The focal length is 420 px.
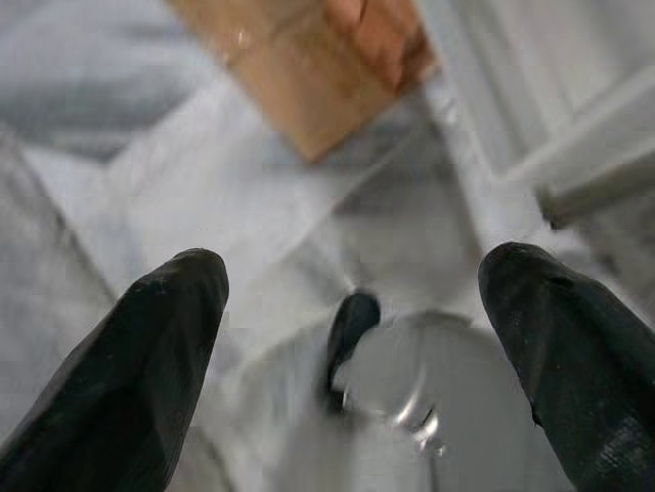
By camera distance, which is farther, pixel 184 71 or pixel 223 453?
pixel 184 71

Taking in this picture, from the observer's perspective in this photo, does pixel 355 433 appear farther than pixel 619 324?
Yes

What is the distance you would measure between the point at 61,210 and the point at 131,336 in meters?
0.738

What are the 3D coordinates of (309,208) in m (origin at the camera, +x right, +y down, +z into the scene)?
(-0.032, -0.064, 0.685)

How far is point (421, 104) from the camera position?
2.370 feet

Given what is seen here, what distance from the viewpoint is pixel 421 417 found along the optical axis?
259 millimetres

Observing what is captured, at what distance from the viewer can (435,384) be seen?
0.867 ft

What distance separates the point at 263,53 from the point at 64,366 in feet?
2.491

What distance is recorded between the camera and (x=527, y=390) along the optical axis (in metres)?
0.082

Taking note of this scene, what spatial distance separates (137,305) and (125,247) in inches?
26.32

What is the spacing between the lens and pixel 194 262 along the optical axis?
89 mm

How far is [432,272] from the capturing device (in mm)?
677

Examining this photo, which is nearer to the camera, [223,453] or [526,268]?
[526,268]

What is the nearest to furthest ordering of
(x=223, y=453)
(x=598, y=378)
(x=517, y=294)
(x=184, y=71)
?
(x=598, y=378) < (x=517, y=294) < (x=223, y=453) < (x=184, y=71)

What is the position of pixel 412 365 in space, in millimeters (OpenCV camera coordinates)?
(58, 81, 286)

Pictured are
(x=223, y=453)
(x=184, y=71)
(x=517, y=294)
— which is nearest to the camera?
(x=517, y=294)

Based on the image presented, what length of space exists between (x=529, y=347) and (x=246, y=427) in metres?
0.630

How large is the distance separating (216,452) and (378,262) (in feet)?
1.253

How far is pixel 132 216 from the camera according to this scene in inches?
26.63

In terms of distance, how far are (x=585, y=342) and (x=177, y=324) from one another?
66mm

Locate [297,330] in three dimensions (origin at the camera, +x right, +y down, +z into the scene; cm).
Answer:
(-5.0, 13.1, 65.6)

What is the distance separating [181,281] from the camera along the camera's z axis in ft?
0.257

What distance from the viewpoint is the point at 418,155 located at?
2.317 ft
